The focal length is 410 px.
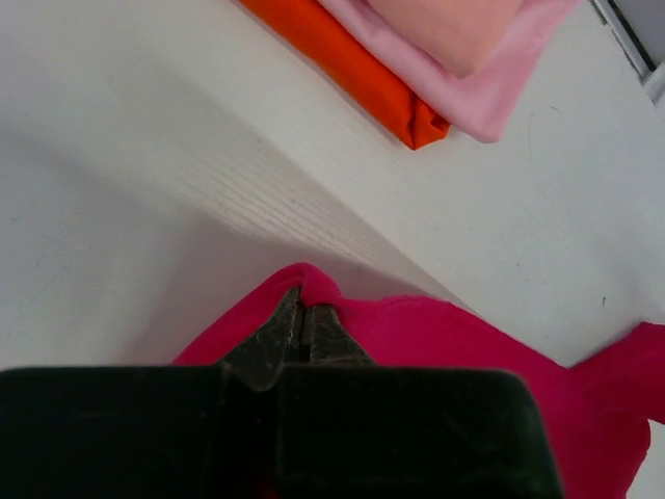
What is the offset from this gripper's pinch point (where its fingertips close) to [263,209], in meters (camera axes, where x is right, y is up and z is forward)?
(-0.033, 0.044, 0.103)

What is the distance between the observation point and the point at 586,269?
0.377 m

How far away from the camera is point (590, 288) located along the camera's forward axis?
0.383 m

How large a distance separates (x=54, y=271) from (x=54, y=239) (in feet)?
0.057

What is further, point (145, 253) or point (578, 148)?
point (578, 148)

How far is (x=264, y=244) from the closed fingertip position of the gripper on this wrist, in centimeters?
11.4

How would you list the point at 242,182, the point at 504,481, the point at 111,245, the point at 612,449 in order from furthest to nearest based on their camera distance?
the point at 612,449
the point at 242,182
the point at 111,245
the point at 504,481

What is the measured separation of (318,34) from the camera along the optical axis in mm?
225

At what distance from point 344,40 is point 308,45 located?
0.021 metres

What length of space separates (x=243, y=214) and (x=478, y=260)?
19.0 cm

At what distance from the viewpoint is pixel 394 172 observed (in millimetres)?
282

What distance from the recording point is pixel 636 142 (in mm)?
372

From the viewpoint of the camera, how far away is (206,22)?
0.222 metres

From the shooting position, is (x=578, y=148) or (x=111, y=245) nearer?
(x=111, y=245)

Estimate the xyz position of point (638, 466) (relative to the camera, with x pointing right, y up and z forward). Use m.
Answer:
(0.324, -0.220, 0.418)

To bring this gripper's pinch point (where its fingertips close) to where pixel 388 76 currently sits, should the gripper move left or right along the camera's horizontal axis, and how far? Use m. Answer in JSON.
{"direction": "right", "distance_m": 0.043}

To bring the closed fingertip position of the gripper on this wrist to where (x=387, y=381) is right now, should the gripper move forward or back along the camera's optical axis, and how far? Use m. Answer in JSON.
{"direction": "back", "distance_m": 0.116}

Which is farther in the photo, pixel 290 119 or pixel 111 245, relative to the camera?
pixel 290 119

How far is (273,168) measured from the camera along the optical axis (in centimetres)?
25.1

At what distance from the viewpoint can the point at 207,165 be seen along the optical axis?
0.236 meters

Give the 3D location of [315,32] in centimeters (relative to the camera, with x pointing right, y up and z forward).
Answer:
(-0.5, 12.2, 22.4)

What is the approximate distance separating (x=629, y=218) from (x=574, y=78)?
0.152 metres

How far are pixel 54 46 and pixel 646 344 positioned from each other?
53.1 centimetres

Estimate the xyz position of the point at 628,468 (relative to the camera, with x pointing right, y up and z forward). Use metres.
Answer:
(0.306, -0.217, 0.408)

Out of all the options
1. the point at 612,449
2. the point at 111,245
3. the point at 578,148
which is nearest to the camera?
the point at 111,245

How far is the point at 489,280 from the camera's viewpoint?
333 mm

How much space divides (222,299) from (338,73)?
0.153m
